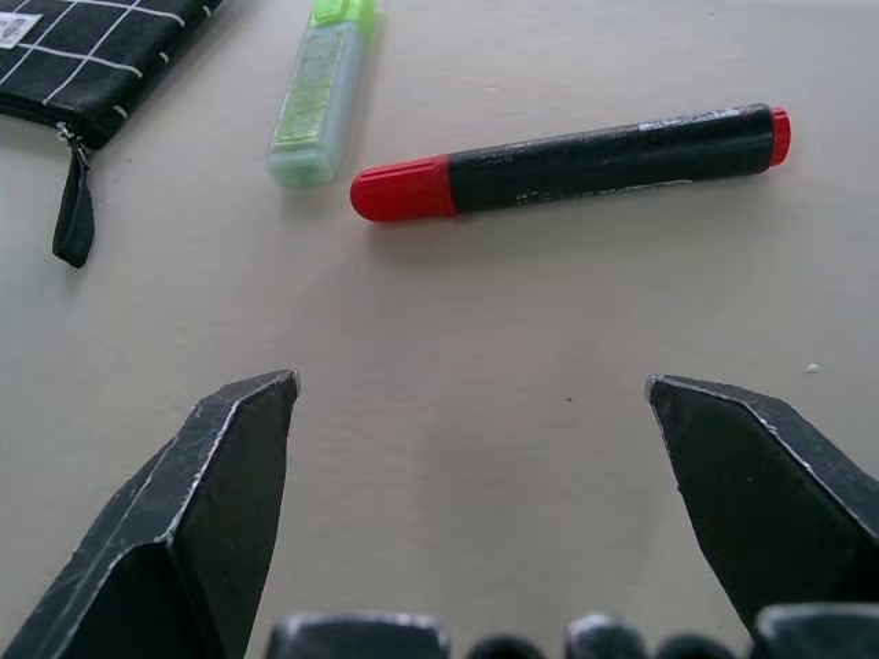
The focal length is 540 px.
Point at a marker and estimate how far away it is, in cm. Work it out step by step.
Location: (734, 140)
Edge pixels: (350, 196), (790, 134)
Span in pixels = sqrt((790 - 350)^2 + (196 - 134)^2) = 444 px
Real span ≈ 12.2 cm
Distance from the camera = focal length * real span / span in pixels = 540 * 12.2 / 444 = 14.8 cm
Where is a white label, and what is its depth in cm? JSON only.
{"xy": [731, 110], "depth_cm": 14.5}
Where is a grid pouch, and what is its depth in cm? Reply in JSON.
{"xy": [80, 61], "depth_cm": 23.4}
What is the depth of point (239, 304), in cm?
16.9
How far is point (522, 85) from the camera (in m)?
0.184
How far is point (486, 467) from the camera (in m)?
0.127
